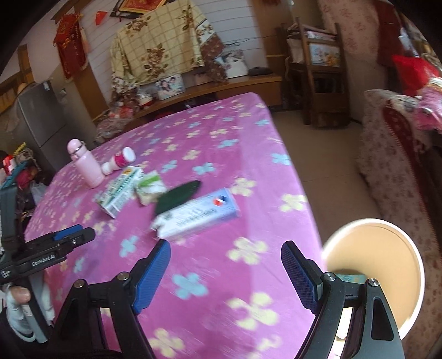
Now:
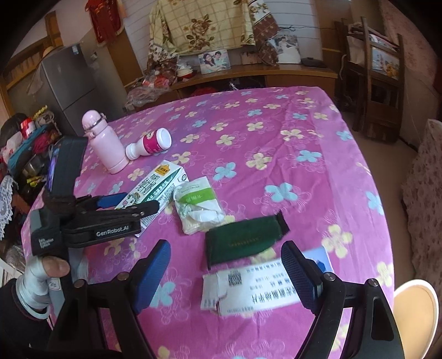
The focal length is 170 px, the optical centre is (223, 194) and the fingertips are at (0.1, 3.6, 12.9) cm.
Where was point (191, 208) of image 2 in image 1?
[145, 188]
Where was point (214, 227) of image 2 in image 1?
[160, 196]
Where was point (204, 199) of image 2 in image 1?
[153, 181]
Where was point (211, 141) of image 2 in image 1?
[161, 150]
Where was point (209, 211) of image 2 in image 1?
[156, 186]
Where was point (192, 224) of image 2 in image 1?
[147, 196]
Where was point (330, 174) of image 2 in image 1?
[242, 150]
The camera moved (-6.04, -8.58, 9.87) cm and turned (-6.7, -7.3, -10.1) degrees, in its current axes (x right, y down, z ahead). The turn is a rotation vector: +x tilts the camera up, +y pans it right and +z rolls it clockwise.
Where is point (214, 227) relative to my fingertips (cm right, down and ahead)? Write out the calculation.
Same point in image 1: (160, 196)
Lens distortion: small
Corrected for the turn = (160, 196) rotated by (6.7, 7.3, 10.1) degrees = (185, 168)
Disparity in y = 168 - 227 = -59 px
Pixels from centre = 168 - 194 = -26 px
Depth = (focal length * move down - pixels from centre * move ahead) / disparity = (170 * (-8.58) - (-26) * 9.87) / (-59) = (-1458.6 - (-256.62)) / (-59) = -1201.98 / (-59) = 20.4 cm
Right of the camera = (x - centre x) * depth / focal length = (214 - 223) * 20.4 / 170 = -1.1 cm
Down from the camera = (y - centre y) * depth / focal length = (227 - 194) * 20.4 / 170 = 4.0 cm
Offset = (right, down, depth) - fingertips = (-1.1, 4.0, 20.4) - (0.1, 3.6, 12.9) = (-1.2, 0.4, 7.5) cm
Between the fingers? no
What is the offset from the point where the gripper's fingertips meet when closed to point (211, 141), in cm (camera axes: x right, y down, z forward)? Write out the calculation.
Same point in image 1: (161, 150)
Lens distortion: too large to triangulate
Depth ≈ 33.2 cm
Right of the camera ≈ -2.5 cm
Down from the camera ≈ -10.8 cm
Offset = (right, down, depth) - fingertips = (-2.5, -10.8, 33.2) - (0.1, 3.6, 12.9) = (-2.6, -14.4, 20.3) cm
Between the fingers? no
